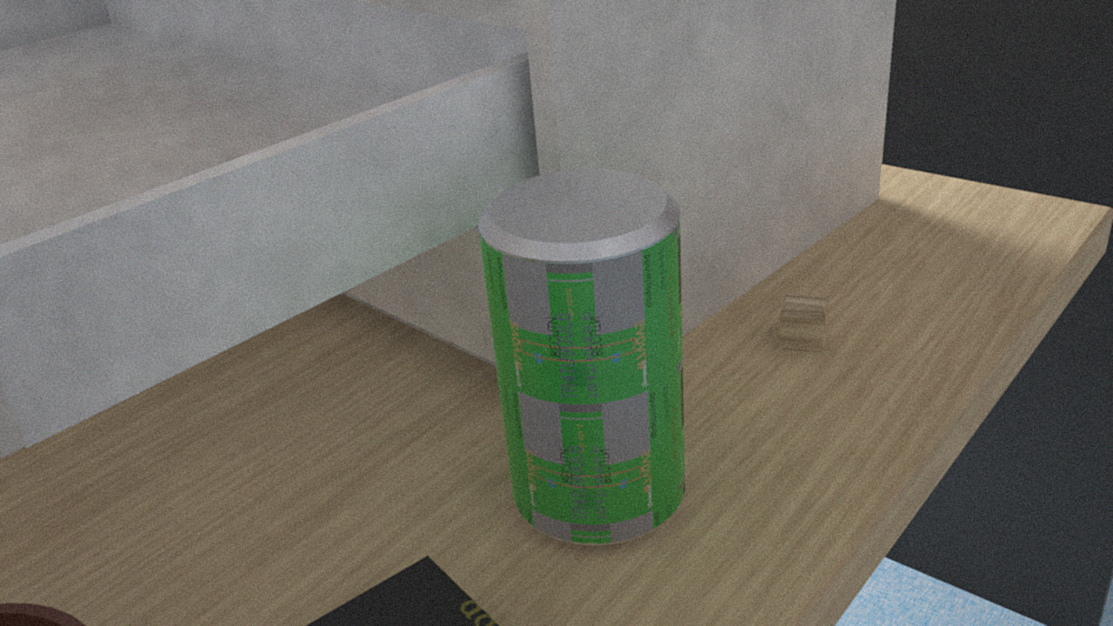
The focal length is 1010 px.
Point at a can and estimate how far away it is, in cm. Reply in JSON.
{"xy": [589, 351], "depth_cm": 31.9}
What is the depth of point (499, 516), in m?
0.384
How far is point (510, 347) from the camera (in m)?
0.332
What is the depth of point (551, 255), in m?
0.305
